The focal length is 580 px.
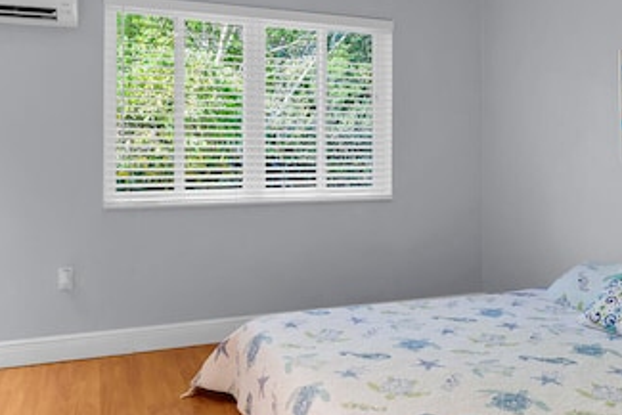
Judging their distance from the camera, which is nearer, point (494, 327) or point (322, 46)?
point (494, 327)

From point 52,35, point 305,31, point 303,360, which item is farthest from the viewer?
point 305,31

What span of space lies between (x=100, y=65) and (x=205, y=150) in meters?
0.82

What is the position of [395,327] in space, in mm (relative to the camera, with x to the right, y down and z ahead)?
(388, 541, 2762)

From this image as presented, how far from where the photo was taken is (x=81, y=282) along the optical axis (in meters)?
3.44

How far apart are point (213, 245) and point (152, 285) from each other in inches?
17.2

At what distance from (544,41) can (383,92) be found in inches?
43.7

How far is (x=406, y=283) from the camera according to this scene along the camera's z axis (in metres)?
4.22

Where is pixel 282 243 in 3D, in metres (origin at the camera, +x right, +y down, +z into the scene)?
(-0.19, 0.22, 3.86)

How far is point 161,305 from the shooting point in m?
3.63

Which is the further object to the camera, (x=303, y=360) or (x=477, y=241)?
(x=477, y=241)

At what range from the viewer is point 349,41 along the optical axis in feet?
13.0

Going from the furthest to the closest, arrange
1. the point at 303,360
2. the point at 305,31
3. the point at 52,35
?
the point at 305,31
the point at 52,35
the point at 303,360

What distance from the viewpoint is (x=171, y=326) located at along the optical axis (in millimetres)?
3646

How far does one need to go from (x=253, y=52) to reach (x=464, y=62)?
1.62 meters

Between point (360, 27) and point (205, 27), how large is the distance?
3.56 feet

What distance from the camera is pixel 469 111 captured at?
4.30 metres

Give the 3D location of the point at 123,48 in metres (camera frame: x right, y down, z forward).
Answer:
(-1.14, -0.97, 3.41)

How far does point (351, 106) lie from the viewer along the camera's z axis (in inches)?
159

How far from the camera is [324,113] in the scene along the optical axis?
3954mm

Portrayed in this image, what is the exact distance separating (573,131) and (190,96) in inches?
94.2

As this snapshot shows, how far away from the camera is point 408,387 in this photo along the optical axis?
6.94ft

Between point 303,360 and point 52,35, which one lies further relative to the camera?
point 52,35
